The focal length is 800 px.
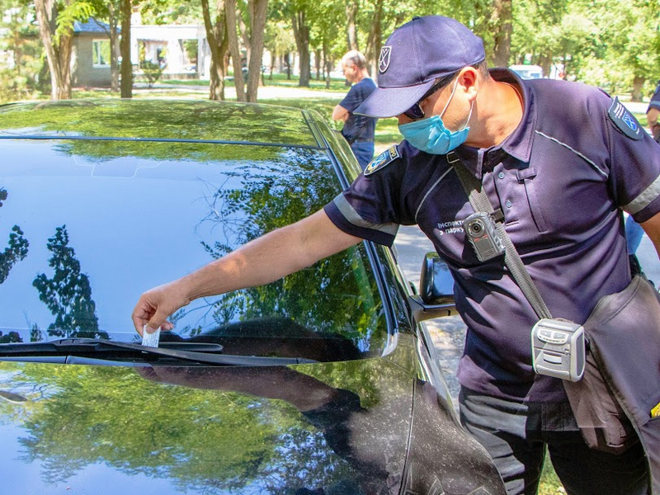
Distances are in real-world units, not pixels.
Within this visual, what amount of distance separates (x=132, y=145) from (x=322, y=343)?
104 centimetres

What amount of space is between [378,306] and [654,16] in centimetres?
1520

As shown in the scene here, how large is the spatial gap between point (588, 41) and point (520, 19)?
52.3ft

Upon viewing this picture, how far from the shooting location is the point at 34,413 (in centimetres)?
179

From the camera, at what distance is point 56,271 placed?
2322 mm

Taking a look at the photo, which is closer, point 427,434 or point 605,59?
point 427,434

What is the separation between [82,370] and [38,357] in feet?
0.55

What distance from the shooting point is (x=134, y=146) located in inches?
110

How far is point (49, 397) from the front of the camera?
1.87m

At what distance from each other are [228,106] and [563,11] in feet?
99.8

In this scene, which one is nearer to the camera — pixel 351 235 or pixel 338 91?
pixel 351 235

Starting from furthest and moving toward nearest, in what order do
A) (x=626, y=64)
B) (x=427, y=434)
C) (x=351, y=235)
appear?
1. (x=626, y=64)
2. (x=351, y=235)
3. (x=427, y=434)

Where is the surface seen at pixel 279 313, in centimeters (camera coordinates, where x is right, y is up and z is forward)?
(-15, -19, 234)

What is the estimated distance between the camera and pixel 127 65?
56.8 feet

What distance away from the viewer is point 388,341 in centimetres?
226

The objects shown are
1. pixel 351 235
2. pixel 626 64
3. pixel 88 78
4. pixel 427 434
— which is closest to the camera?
pixel 427 434

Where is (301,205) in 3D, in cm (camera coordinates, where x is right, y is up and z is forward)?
(-9, 13, 259)

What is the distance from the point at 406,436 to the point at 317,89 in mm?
44584

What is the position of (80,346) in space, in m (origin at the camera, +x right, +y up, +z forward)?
(-0.66, -0.26, 2.14)

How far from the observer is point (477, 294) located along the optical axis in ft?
6.86

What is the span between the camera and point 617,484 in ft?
7.09

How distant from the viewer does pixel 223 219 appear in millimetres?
2492
